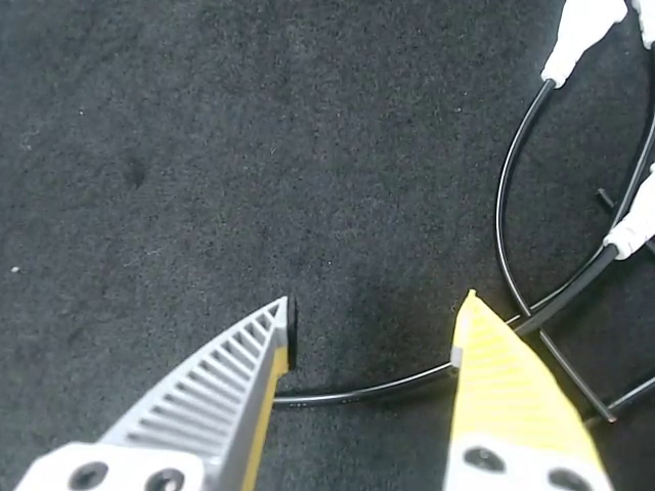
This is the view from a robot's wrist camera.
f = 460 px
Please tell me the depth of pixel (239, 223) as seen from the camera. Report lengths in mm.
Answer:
Around 168 millimeters.
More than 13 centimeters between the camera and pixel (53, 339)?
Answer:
Yes.
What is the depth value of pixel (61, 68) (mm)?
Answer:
Approximately 183 millimeters.
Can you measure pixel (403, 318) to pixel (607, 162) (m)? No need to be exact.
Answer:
Roughly 0.09 meters.
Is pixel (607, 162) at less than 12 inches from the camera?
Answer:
Yes.
